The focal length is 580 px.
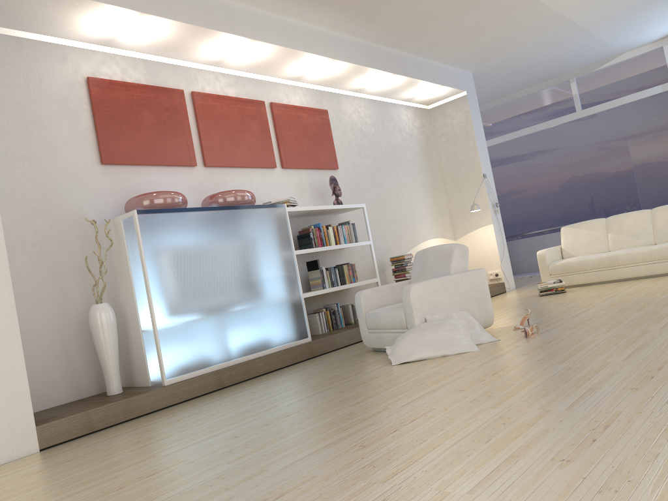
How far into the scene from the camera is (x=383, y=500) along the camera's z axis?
6.30 ft

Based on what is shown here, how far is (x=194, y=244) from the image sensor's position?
4.90m

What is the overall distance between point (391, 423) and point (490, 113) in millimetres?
10562

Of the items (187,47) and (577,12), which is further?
(577,12)

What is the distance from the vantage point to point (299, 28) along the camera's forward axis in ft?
20.9

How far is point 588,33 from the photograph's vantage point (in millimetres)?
8582

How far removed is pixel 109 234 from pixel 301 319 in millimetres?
1957

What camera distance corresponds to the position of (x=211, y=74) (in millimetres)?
6244

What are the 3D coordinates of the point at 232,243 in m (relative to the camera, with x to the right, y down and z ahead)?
(-0.91, -0.06, 5.21)

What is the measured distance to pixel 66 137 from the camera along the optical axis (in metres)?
4.93

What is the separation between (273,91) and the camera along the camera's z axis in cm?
692

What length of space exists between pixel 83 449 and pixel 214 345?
4.93 feet

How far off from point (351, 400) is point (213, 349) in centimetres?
176

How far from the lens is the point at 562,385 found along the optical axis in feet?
9.65

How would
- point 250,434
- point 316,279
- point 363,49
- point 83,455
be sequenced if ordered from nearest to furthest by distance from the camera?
point 250,434, point 83,455, point 316,279, point 363,49

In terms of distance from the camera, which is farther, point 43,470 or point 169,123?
point 169,123

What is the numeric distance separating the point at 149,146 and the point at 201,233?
115 cm

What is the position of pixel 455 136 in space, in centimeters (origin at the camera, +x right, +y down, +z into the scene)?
(197, -185, 935)

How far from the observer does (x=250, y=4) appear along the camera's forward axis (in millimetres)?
5790

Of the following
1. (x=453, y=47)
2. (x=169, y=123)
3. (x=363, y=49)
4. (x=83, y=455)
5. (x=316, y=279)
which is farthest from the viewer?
(x=453, y=47)

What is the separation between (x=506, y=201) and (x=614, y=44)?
639cm

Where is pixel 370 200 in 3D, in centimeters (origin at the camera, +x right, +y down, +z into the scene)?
(50, -69, 799)

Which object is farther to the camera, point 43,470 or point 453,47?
point 453,47
